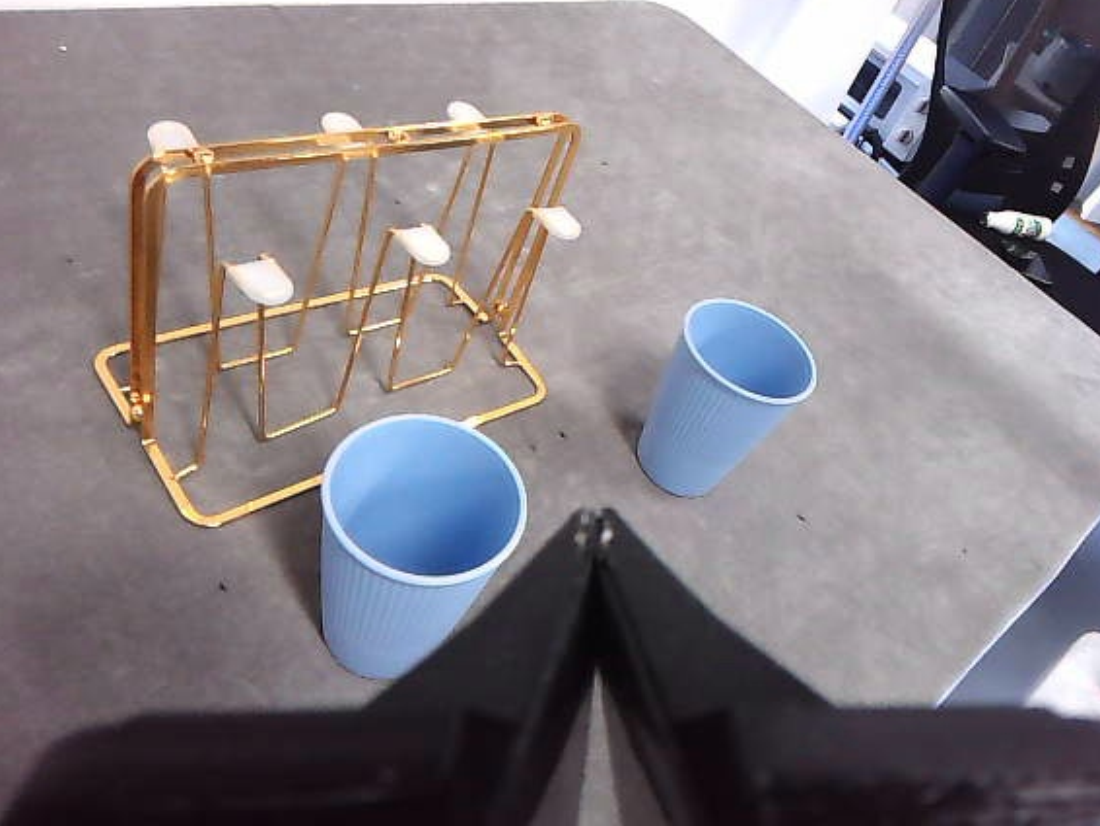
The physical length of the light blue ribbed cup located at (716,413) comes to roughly 12.2 cm.
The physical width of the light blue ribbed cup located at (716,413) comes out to 6.8 cm.
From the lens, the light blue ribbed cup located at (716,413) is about 48.9 cm away.
